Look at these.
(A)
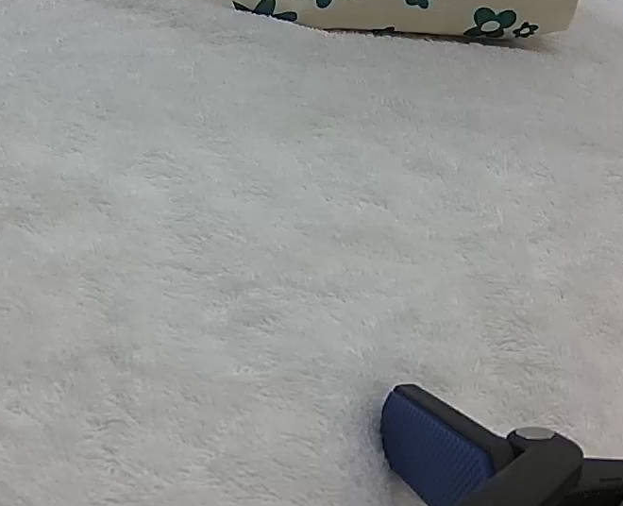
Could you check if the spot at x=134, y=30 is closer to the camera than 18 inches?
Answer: Yep
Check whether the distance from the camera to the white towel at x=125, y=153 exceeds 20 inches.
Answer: Nope
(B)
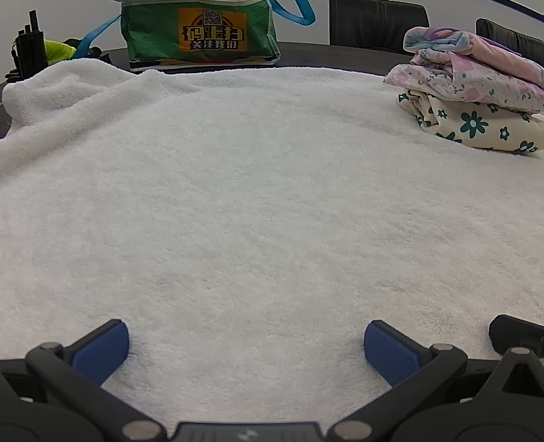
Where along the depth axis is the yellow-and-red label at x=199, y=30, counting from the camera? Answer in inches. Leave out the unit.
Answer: 22.2
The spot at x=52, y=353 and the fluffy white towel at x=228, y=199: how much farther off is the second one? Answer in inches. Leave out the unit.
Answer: 5.9
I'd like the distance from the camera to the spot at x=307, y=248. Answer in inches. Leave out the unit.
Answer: 7.9
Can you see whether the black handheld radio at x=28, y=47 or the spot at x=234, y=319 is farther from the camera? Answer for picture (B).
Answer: black handheld radio at x=28, y=47
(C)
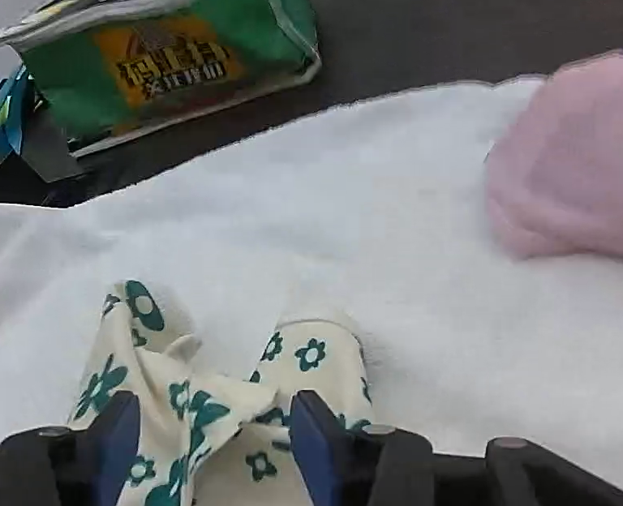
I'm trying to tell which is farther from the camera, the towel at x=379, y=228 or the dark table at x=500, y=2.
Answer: dark table
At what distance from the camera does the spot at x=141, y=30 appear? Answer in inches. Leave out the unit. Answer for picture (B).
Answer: 22.0
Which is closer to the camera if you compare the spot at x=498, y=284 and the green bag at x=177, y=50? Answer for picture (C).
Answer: spot at x=498, y=284
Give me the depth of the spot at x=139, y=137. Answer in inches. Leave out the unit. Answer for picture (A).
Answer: 9.1
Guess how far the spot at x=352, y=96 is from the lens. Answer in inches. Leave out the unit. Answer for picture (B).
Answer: 17.6
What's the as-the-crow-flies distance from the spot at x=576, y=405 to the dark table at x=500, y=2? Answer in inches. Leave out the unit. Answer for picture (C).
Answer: 17.6
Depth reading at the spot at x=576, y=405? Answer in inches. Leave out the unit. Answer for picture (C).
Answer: 8.1
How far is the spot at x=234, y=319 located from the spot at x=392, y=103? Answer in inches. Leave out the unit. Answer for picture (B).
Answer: 15.1
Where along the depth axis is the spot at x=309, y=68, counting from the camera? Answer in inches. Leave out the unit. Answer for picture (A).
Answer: 11.2
